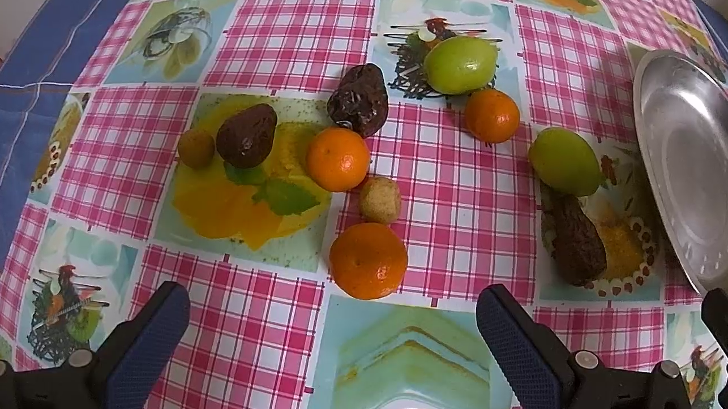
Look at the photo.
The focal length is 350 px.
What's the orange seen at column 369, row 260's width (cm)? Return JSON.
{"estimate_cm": 3.9}

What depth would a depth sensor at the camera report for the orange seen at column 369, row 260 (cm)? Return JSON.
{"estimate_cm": 16.5}

